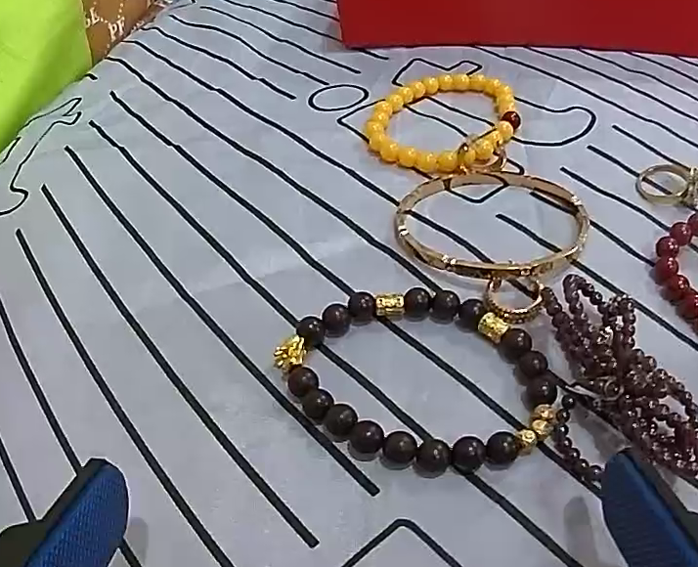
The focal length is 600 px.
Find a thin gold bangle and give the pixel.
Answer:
(492, 231)

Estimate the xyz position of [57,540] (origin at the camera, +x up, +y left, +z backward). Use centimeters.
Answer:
(-4.2, 4.8, -8.4)

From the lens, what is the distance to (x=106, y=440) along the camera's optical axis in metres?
0.151

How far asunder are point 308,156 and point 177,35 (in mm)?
172

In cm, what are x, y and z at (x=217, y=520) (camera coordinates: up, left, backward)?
(-5.6, 3.1, -13.3)

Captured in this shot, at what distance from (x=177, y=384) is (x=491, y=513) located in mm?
90

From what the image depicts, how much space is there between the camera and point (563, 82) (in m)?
0.249

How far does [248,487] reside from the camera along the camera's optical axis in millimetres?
139

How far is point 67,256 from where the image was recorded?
8.00 inches

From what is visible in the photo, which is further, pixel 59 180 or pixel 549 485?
pixel 59 180

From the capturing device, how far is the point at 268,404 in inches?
6.11

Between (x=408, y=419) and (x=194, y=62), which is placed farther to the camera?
(x=194, y=62)

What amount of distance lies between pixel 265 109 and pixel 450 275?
12.7 cm

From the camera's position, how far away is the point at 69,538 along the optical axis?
89 mm

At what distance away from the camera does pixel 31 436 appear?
0.502 feet

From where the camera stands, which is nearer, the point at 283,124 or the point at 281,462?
the point at 281,462

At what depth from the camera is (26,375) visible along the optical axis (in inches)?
6.61

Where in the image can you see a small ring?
[668,182]
